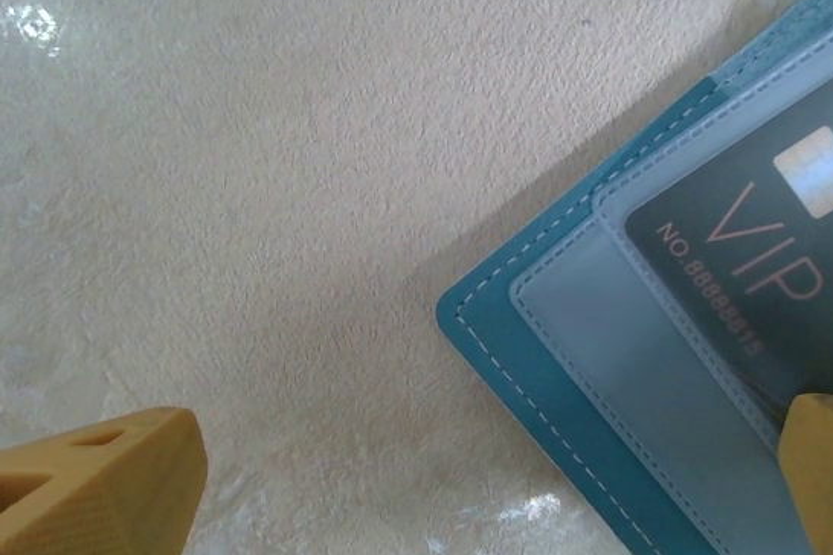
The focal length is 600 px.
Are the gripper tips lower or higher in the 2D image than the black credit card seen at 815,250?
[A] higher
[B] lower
[B]
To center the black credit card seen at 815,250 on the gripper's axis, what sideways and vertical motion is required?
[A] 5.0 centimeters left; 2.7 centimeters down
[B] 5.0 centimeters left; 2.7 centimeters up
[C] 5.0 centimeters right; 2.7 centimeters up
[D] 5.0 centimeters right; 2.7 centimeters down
[C]
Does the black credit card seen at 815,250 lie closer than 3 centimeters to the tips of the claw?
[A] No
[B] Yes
[A]
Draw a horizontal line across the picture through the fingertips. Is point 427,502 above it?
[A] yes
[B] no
[B]
